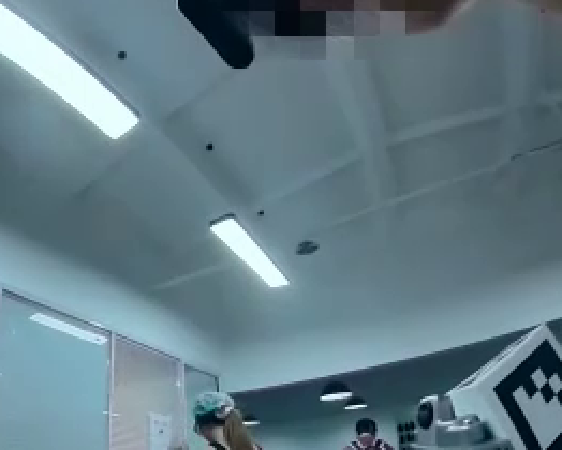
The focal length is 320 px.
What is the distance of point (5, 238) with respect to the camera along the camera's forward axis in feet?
5.732

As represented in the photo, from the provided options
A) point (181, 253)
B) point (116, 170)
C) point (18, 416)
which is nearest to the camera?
point (18, 416)

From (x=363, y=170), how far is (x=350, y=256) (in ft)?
4.233

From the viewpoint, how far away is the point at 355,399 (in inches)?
215.61

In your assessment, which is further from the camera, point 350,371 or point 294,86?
point 350,371

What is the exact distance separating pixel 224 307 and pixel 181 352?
1.348 meters

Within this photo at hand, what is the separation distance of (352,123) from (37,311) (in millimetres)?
3136

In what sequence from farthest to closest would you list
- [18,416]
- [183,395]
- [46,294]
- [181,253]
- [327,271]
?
1. [327,271]
2. [181,253]
3. [183,395]
4. [46,294]
5. [18,416]

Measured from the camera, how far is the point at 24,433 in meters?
1.212

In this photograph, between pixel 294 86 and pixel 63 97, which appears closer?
pixel 63 97

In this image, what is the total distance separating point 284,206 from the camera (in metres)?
3.854

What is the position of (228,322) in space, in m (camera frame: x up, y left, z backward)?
(-1.362, 0.690, -4.546)

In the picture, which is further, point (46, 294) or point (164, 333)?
point (164, 333)

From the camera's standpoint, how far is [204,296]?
4519mm

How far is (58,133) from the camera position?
7.470ft

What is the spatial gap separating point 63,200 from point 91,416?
194.6cm

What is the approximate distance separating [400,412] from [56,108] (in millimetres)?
6931

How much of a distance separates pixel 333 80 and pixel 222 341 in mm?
3407

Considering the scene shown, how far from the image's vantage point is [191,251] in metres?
3.832

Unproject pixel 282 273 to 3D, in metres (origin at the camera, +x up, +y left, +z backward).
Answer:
(-0.437, -0.018, -3.146)

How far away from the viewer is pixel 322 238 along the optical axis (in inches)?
174.07

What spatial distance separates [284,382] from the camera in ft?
12.957

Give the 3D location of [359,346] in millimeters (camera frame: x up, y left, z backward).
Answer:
(-1385, -1010, -4012)
